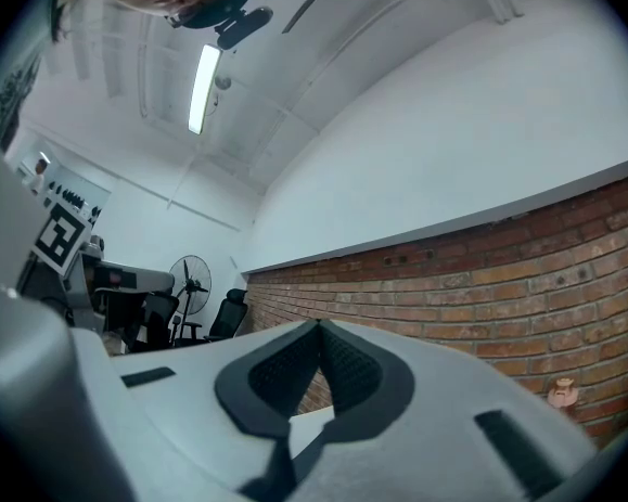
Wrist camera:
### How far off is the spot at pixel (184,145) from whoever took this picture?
223.9cm

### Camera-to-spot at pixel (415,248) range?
62.4cm

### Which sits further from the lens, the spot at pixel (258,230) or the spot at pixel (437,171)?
The spot at pixel (258,230)

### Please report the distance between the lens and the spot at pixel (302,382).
9.0cm

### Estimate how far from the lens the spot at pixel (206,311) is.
209.4cm

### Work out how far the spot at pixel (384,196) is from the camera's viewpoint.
67.8cm

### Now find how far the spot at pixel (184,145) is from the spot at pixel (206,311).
294.5cm

